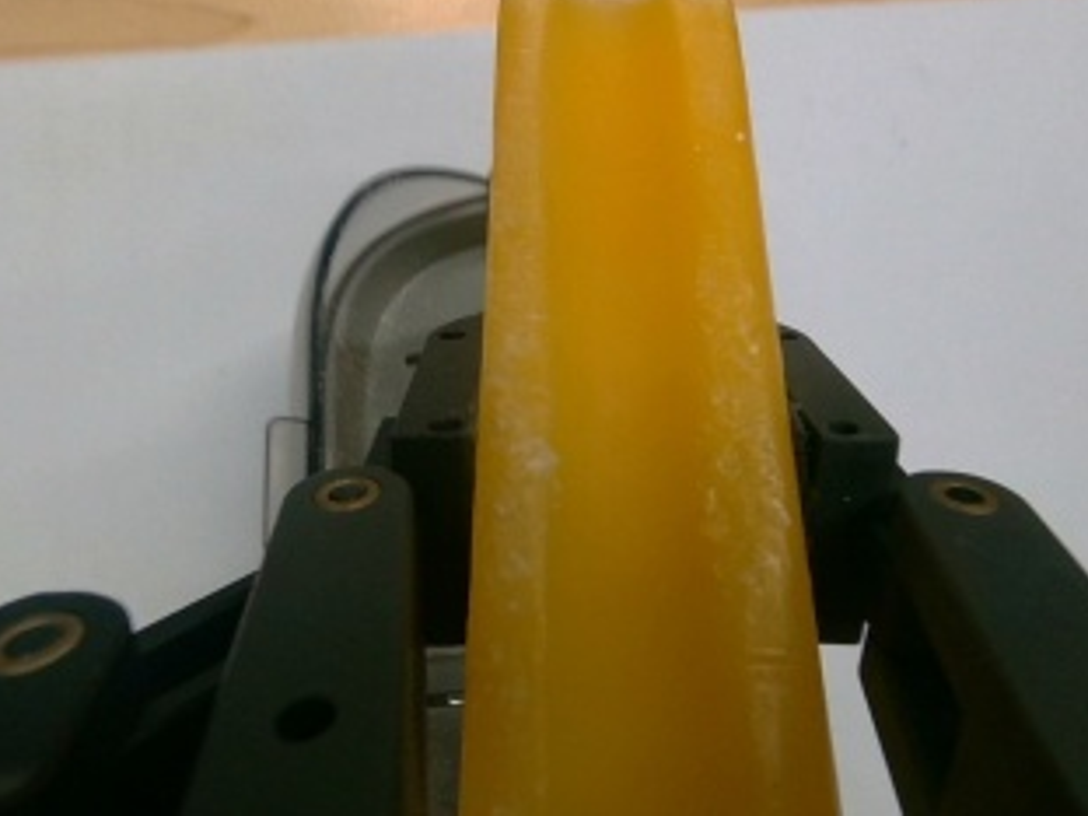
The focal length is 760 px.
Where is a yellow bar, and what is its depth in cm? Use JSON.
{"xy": [641, 688], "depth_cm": 6.7}
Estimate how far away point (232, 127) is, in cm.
18.7
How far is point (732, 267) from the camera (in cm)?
8.4
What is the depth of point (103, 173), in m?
0.177
